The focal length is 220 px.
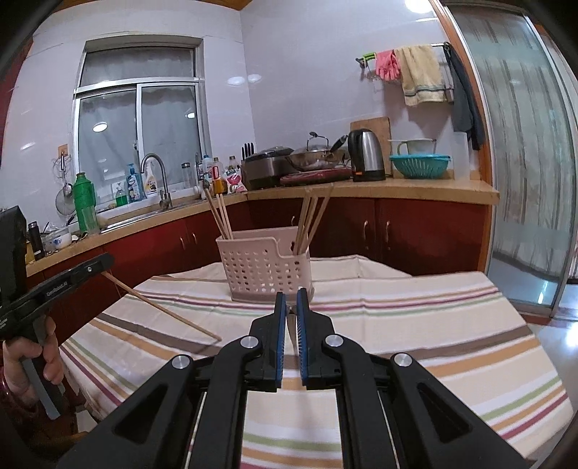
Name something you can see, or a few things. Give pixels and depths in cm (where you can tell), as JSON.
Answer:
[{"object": "glass sliding door", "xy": [523, 144]}, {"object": "striped tablecloth", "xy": [415, 324], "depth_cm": 30.9}]

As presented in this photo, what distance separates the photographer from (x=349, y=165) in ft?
3.730

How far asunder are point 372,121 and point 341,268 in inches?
37.79

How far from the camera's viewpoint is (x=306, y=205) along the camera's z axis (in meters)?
0.338

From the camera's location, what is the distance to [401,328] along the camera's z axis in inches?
12.20

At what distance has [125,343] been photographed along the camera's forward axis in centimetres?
33.3

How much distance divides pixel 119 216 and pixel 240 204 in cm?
82.9

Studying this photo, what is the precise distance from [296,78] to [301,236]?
1.509 m

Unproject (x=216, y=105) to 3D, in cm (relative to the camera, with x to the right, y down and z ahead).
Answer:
(-59.9, -113.1, 148.5)

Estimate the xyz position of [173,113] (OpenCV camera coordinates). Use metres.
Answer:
(-0.965, -1.079, 1.414)

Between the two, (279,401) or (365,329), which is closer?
(279,401)

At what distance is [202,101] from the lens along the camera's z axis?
144.9 cm

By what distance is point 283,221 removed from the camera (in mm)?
1031

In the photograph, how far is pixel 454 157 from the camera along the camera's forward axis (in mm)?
691

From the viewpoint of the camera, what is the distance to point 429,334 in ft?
0.914

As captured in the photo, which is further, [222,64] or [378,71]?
[222,64]

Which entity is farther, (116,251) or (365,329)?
(116,251)

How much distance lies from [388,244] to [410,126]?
74.5 cm
